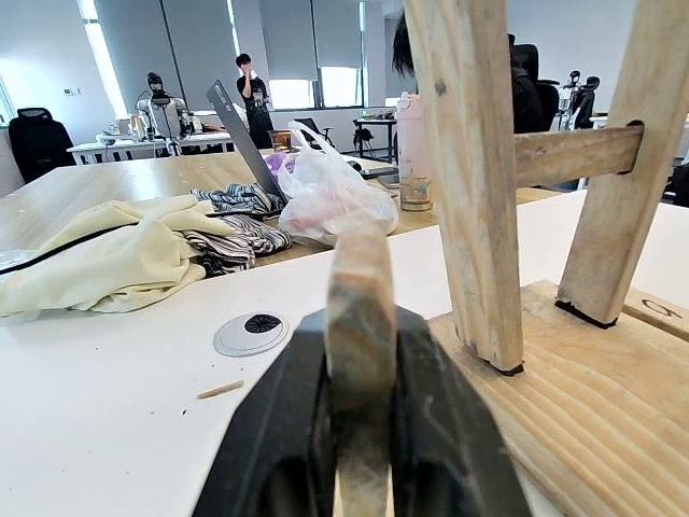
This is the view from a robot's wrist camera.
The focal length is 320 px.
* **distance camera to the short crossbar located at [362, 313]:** 5.9 cm
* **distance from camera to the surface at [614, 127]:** 15.0 cm
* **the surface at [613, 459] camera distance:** 12.4 cm
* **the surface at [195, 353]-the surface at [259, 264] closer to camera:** the surface at [195, 353]
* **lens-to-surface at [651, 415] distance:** 13.9 cm
